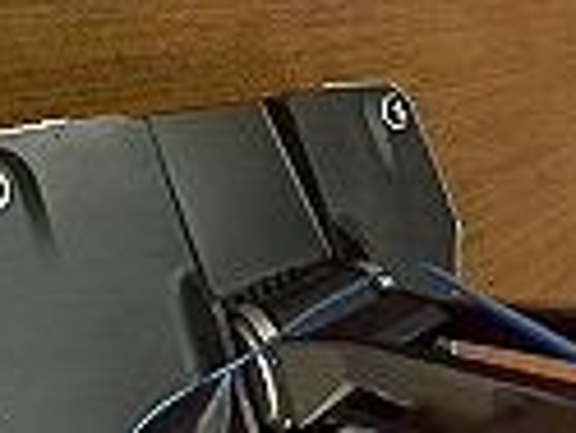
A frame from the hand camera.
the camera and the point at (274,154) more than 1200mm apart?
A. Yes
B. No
B

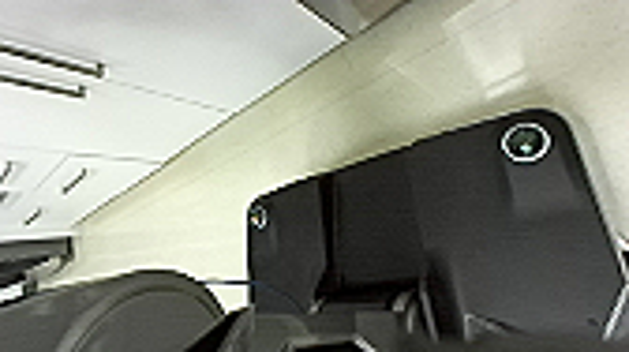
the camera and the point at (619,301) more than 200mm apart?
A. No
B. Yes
B

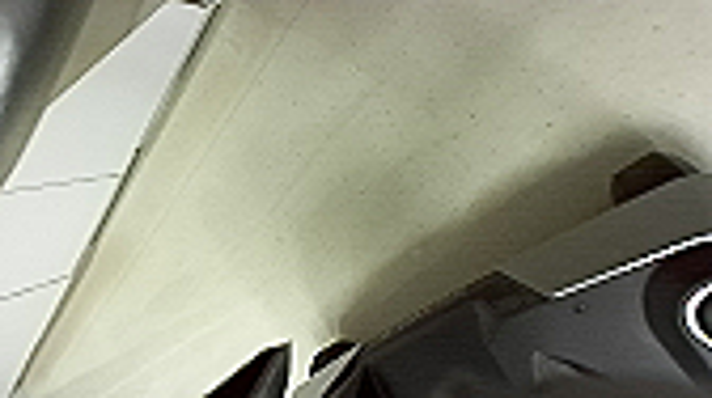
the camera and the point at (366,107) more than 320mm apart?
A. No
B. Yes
B

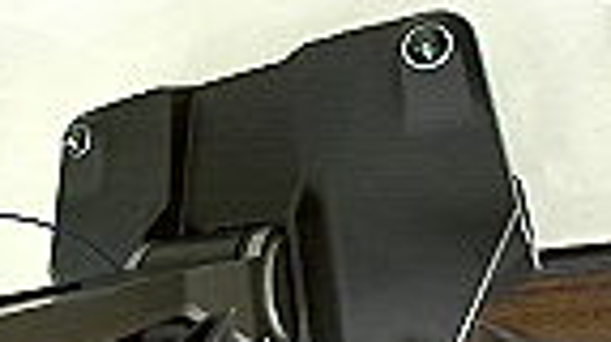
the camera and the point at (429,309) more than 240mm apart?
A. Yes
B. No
A

